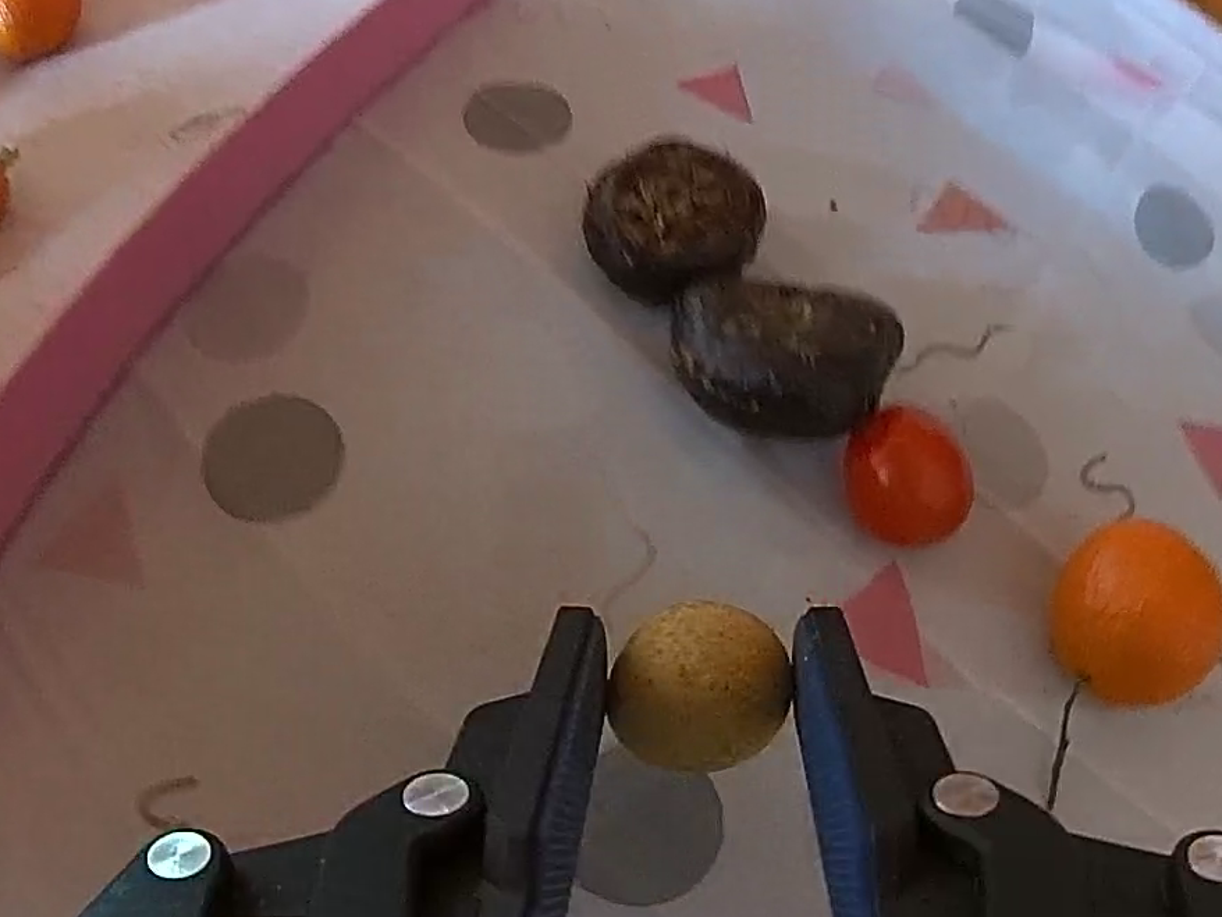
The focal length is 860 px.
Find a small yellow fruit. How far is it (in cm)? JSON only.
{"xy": [703, 679], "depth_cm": 11.4}
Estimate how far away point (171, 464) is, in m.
0.158
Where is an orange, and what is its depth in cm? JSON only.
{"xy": [1136, 610], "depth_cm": 15.2}
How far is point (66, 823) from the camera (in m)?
0.114
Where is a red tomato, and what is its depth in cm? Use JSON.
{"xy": [905, 459], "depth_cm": 17.0}
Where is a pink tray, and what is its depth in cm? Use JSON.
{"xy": [131, 176], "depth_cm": 19.7}
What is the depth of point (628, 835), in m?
0.140
